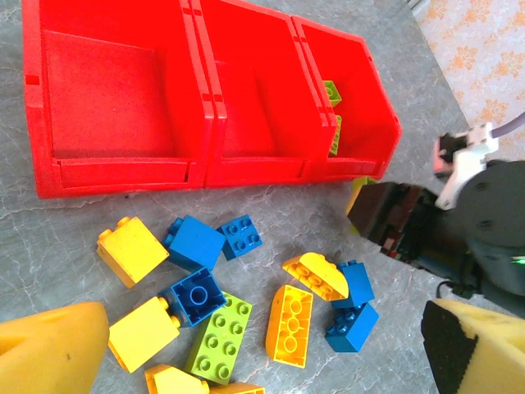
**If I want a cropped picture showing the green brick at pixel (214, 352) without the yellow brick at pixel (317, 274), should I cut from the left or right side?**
right

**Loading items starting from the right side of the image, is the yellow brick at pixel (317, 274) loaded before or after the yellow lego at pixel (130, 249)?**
before

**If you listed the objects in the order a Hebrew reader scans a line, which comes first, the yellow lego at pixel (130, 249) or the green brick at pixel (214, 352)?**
the green brick

